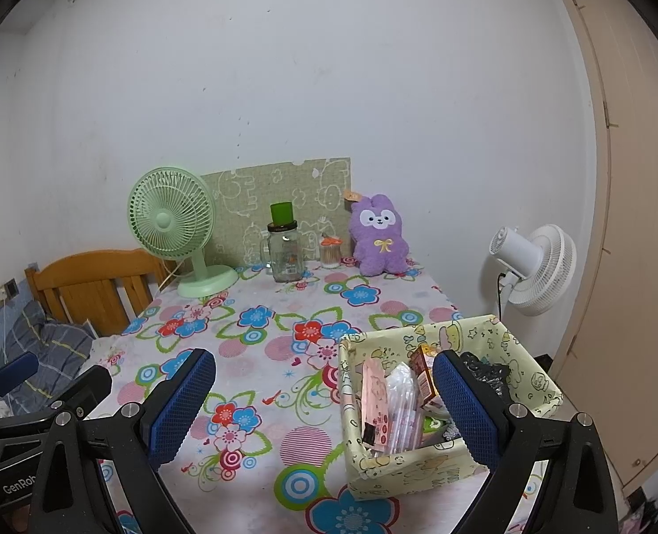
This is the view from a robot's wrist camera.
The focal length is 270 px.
1. Which has the lower depth value, the pale yellow fabric box located at (436, 459) or the white fan located at (531, 268)?
(A) the pale yellow fabric box
(B) the white fan
(A)
2. Need depth of pixel (215, 160) from the camera.
(A) 10.8 centimetres
(B) 36.6 centimetres
(C) 19.9 centimetres
(D) 67.4 centimetres
(D)
3. Please compare pixel (479, 310) and pixel (334, 383) and say which is nearer to the camera.
(A) pixel (479, 310)
(B) pixel (334, 383)
(B)
4. Could you estimate how far pixel (199, 394) is from the camera?
(A) 8.8 centimetres
(B) 15.7 centimetres
(A)
